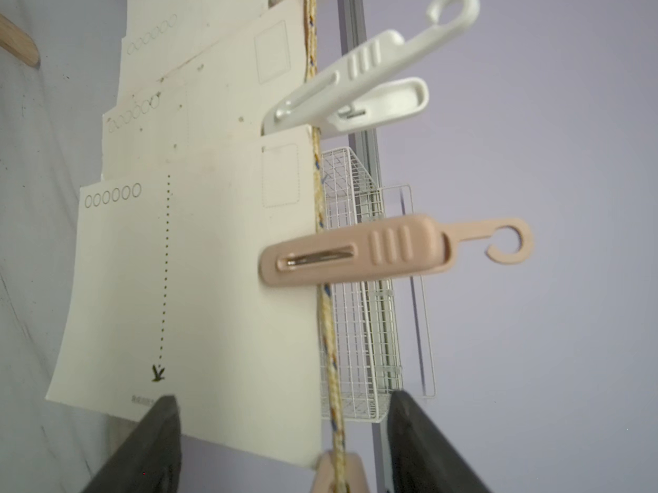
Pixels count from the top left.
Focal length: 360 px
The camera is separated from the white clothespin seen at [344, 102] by 12 cm.
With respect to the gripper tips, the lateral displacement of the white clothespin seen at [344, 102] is 2 cm to the right.
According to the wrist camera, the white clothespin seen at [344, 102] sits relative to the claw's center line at 7 cm up.
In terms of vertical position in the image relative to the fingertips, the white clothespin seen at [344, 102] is further up.
